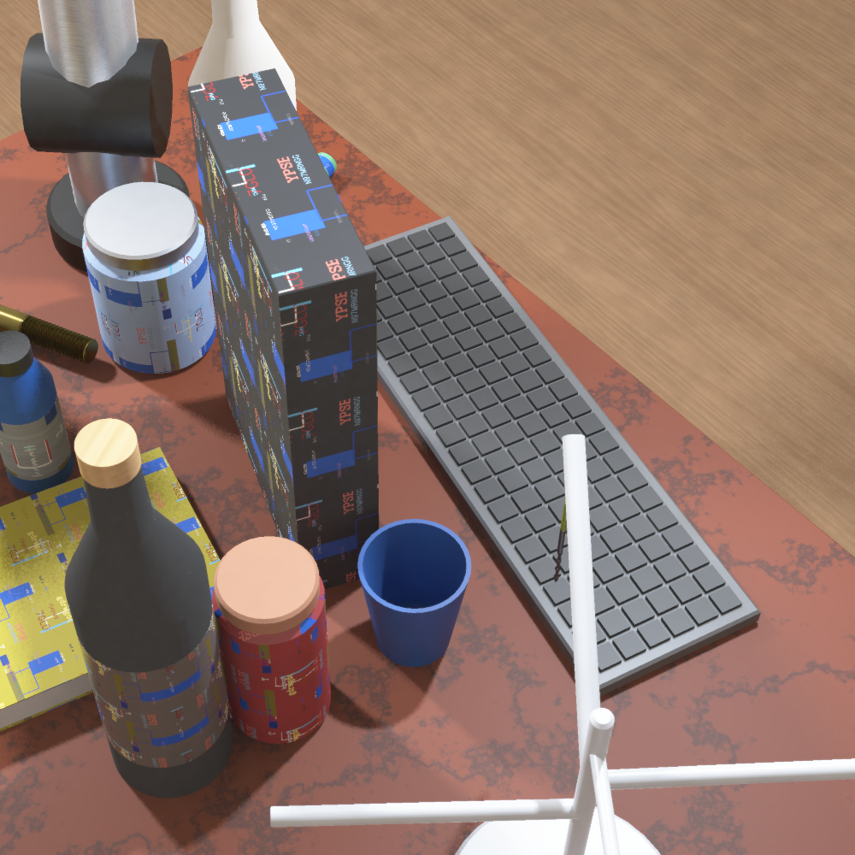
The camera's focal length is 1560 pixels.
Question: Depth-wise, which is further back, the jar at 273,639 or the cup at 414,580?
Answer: the cup

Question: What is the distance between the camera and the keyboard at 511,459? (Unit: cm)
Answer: 111.7 cm

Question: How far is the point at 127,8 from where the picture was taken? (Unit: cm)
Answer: 111.3 cm

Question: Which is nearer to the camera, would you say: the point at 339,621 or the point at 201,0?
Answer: the point at 339,621

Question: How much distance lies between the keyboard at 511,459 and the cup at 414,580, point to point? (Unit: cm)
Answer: 13.4 cm

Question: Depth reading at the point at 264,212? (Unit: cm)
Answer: 87.3 cm

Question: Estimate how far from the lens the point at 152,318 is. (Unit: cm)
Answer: 112.8 cm

